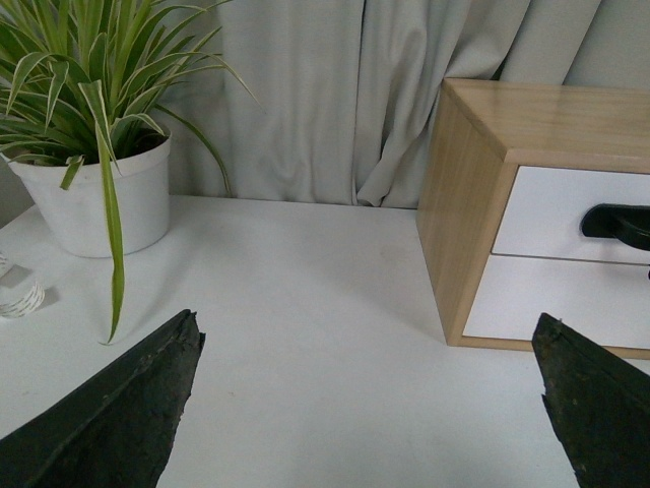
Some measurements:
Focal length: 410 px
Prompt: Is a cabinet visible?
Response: Yes.

